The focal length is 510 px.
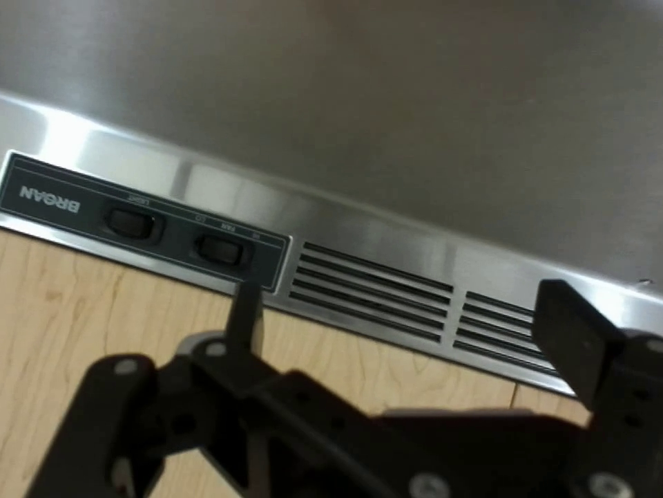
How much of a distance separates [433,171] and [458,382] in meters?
0.117

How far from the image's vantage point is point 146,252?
0.246m

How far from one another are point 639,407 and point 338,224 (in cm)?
17.9

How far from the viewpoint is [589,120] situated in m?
0.163

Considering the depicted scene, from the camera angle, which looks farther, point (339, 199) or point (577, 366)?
point (339, 199)

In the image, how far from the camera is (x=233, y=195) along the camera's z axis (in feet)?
0.829

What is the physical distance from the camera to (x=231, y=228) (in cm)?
25.2

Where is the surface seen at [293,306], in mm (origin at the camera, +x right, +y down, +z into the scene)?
(-19, 29, 254)

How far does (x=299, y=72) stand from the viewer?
17.5 centimetres

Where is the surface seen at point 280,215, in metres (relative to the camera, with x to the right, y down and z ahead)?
(-0.026, -0.017, 0.255)

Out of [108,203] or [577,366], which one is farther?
[108,203]

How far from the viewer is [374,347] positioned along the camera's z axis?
0.261m

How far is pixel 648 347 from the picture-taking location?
0.394 ft

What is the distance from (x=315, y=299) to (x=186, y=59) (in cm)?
12.7

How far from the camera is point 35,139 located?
24.2 centimetres

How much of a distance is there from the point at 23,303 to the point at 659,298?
1.068 ft

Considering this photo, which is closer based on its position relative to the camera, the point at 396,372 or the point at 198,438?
the point at 198,438

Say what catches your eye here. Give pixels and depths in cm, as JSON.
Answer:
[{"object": "light switch", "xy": [131, 225], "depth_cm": 24.4}, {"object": "fan switch", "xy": [221, 250], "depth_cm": 24.8}]
